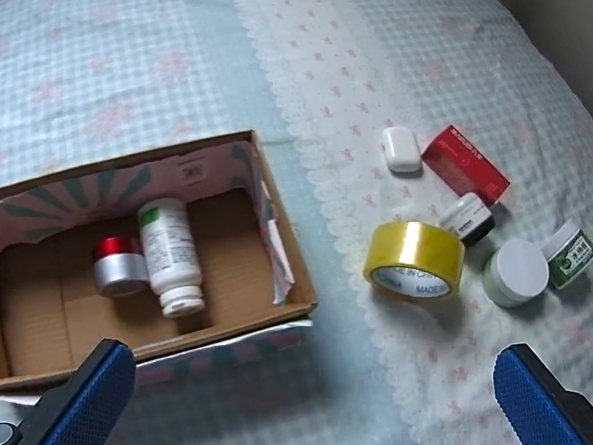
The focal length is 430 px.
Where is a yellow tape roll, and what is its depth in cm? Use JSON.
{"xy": [414, 260], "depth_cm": 36.1}
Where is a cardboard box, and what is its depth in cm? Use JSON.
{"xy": [25, 311], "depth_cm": 35.1}
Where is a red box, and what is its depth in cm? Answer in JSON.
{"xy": [453, 157], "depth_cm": 47.0}
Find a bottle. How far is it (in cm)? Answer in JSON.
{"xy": [164, 223], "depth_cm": 37.3}
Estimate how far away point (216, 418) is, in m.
0.36
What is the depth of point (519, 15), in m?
0.84
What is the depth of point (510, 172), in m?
0.52
